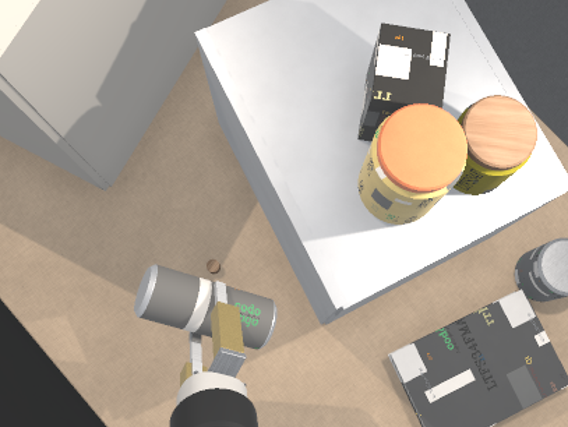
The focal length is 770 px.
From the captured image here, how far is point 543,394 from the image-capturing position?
101.2cm

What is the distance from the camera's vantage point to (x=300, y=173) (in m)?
0.78

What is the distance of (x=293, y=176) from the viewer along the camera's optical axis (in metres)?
0.78

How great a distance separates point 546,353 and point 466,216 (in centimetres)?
35.4

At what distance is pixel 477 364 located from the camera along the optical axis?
1.02 metres

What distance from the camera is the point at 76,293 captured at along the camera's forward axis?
1070 millimetres

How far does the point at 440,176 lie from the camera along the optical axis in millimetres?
623

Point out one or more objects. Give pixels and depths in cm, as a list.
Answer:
- jar (412, 163): 62.5 cm
- box (402, 74): 66.2 cm
- can (554, 270): 96.4 cm

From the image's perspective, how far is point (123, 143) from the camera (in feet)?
3.44

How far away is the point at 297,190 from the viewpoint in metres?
0.77

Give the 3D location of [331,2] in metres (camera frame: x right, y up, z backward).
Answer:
(0.050, 0.225, -0.812)

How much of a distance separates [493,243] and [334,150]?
0.40m

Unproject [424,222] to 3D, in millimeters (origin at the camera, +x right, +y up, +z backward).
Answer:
(141, -9, -768)
